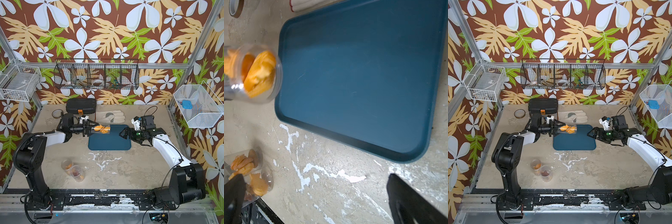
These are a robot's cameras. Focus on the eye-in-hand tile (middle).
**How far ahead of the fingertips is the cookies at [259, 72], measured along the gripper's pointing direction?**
8.6cm

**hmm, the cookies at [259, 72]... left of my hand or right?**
left

